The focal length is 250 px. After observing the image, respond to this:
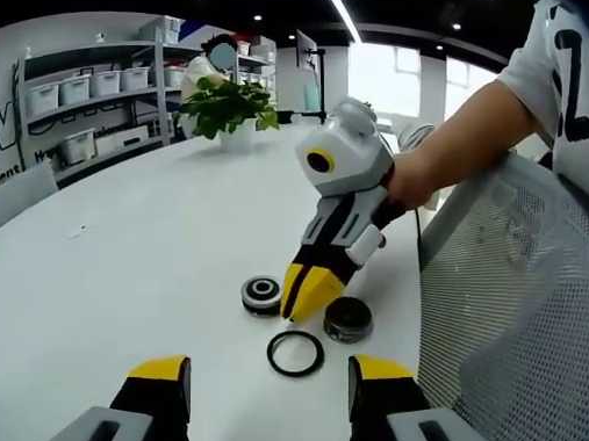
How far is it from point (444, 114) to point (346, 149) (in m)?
5.85

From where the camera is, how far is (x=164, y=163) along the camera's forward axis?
80.6cm

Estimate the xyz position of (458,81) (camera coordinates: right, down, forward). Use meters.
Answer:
(3.689, -3.226, 3.957)

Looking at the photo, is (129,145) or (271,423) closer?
(271,423)

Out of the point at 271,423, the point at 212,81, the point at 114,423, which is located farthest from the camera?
the point at 212,81

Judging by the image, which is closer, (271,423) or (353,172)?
(271,423)

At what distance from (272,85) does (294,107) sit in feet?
2.62

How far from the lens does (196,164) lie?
748 millimetres

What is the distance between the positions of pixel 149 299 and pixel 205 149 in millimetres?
898

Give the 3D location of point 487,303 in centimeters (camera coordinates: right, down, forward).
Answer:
(20.0, 7.7, 18.3)

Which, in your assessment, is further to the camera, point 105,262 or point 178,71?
point 178,71

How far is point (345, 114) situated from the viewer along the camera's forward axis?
0.646 ft

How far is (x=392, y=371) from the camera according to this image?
0.08 meters

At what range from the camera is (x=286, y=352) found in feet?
0.60

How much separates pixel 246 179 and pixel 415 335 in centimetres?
49.9

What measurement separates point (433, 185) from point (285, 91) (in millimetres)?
5438

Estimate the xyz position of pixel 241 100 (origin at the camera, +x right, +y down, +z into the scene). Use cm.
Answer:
(-18.0, -42.8, 78.0)

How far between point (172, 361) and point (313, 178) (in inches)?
7.81

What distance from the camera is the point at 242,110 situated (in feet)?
2.63

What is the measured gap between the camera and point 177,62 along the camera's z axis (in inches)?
96.21

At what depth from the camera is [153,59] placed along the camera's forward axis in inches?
73.94

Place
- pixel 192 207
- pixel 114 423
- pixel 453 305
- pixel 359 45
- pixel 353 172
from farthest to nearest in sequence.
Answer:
pixel 359 45
pixel 192 207
pixel 453 305
pixel 353 172
pixel 114 423

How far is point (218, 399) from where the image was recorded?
140 mm
